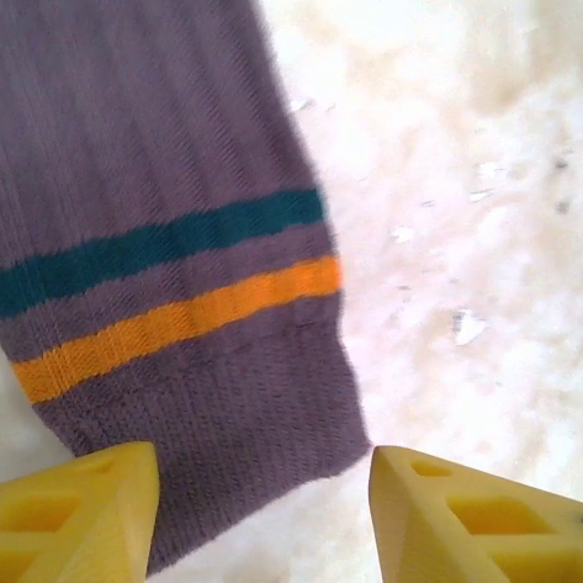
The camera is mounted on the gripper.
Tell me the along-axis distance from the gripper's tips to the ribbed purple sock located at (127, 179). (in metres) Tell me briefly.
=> Looks like 0.050 m.
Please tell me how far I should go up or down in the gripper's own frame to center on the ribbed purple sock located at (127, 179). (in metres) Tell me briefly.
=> Go 0.044 m up.
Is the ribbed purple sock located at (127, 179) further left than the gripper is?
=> yes
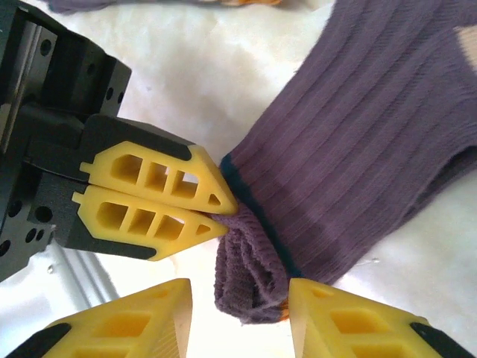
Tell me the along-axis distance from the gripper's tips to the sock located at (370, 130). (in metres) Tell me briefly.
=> Looks like 0.054 m.
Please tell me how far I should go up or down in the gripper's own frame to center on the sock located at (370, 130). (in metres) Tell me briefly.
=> Go 0.038 m up.
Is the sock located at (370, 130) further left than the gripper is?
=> no
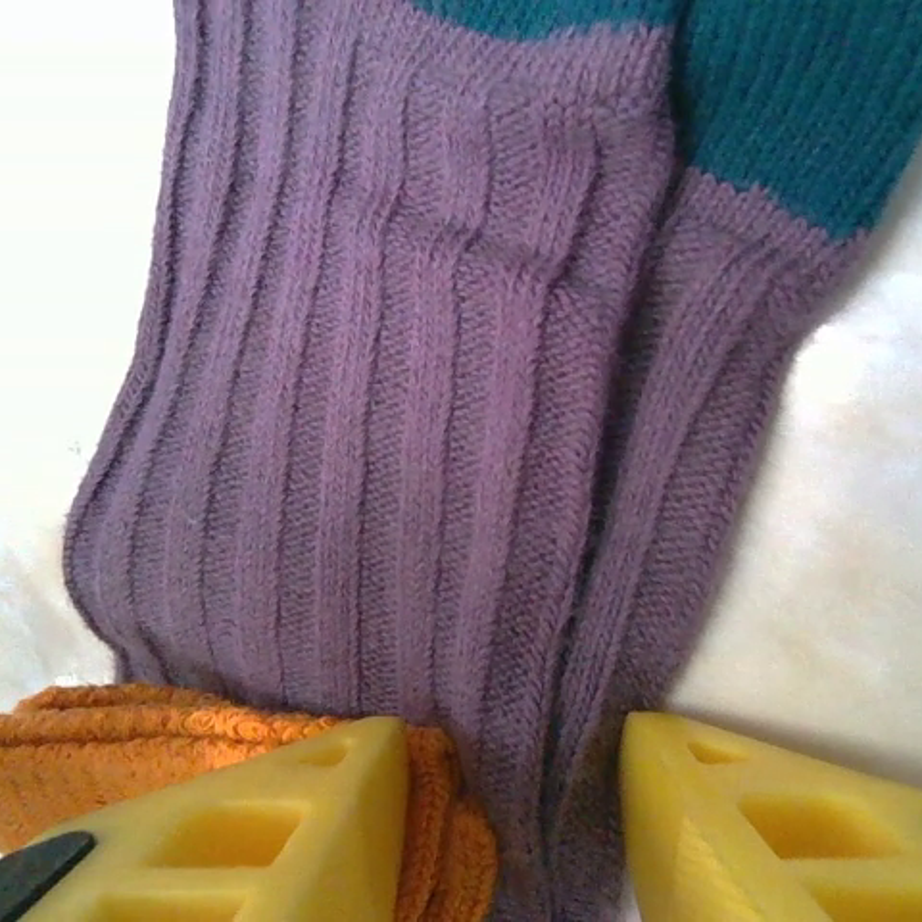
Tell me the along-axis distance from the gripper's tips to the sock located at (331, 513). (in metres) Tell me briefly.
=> Looks like 0.019 m.
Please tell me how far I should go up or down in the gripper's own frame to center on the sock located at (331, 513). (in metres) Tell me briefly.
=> Go 0.024 m up.
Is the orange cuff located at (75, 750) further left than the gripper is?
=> yes
